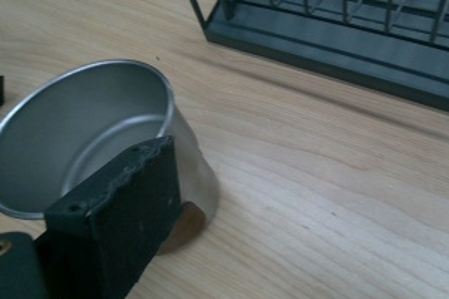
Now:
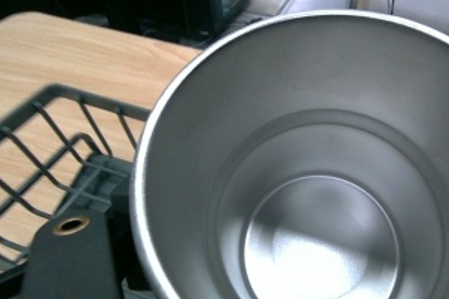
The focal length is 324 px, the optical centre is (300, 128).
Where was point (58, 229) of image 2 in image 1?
on the gripper
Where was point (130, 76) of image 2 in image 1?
out of view
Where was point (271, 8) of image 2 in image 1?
out of view
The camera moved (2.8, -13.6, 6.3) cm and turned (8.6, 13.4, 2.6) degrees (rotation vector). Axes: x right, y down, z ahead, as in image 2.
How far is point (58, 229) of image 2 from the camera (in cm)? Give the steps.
In image 1: it moves with the camera, so can't triangulate
Depth by eye ≈ 6.4 cm
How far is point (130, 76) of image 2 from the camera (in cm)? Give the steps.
In image 1: out of view, so can't triangulate
Depth by eye ≈ 35.3 cm
